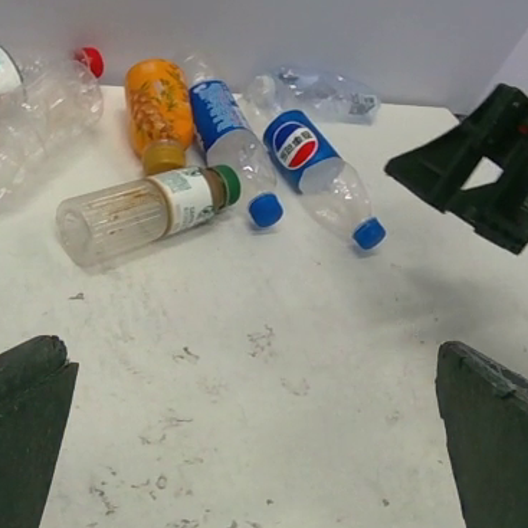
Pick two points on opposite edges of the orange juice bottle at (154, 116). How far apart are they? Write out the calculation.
Physical size: about 5.7 cm
Edge pixels: (131, 120), (190, 111)
Size in pixels = sqrt((190 - 131)^2 + (120 - 111)^2) = 60 px
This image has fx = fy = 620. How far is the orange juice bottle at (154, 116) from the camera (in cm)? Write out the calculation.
Distance from the camera = focal length * physical size / size in pixels = 620 * 5.7 / 60 = 58.9 cm
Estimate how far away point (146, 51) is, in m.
0.667
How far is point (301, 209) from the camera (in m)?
0.661
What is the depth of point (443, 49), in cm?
86.4
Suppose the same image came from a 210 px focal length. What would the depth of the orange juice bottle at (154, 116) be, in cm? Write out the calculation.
Distance from the camera = focal length * physical size / size in pixels = 210 * 5.7 / 60 = 19.9 cm
